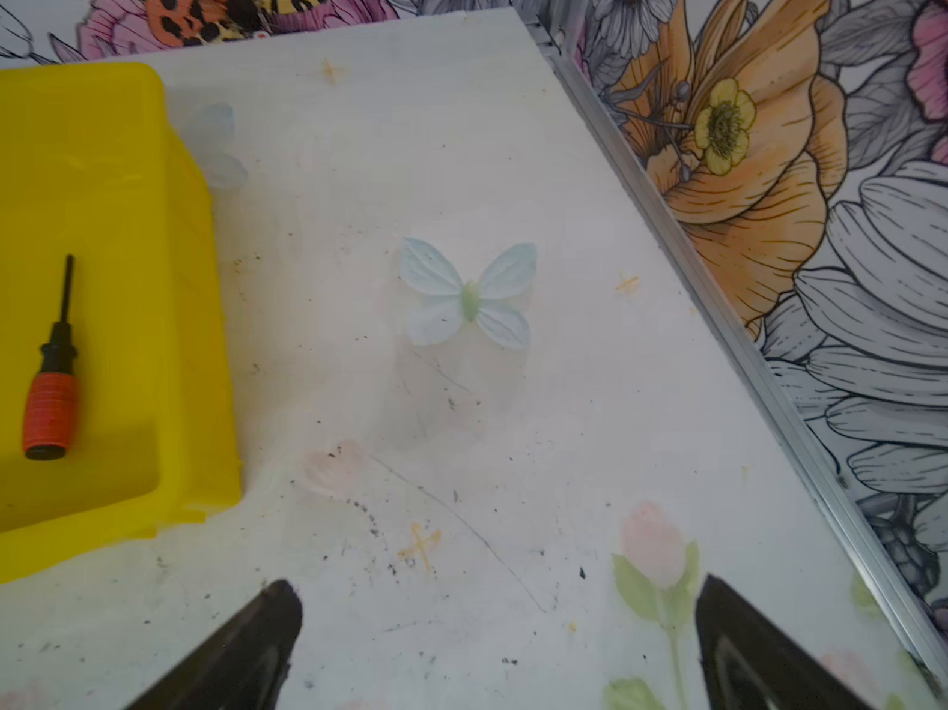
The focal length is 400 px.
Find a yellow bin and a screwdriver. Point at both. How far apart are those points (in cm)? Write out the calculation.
Yellow bin: pixel (64, 171), depth: about 25.5 cm
Screwdriver: pixel (52, 401), depth: about 21.0 cm
Offset across the image: about 13.8 cm
Depth offset = 25.5 - 21.0 = 4.5 cm
Straight-line distance = sqrt(offset across the image^2 + depth offset^2) = sqrt(13.8^2 + 4.5^2) = 14.5 cm
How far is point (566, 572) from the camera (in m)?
0.23
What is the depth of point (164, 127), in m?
0.21
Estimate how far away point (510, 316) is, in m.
0.29
